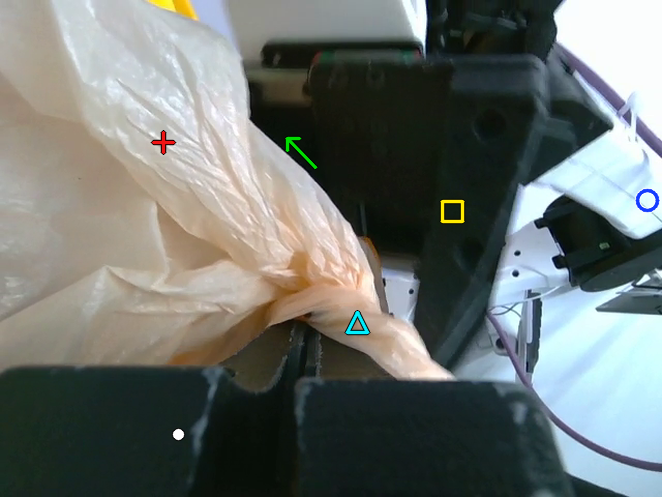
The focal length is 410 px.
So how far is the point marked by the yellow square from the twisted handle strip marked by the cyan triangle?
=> 1.5 in
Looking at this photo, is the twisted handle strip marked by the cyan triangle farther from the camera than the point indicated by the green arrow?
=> no
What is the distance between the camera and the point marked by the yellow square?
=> 4.2 in
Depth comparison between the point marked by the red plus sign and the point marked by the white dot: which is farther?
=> the point marked by the red plus sign
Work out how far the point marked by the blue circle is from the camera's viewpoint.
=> 12.0 in
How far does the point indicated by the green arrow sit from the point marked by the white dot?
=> 4.9 in
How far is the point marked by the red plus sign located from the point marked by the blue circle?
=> 13.7 in
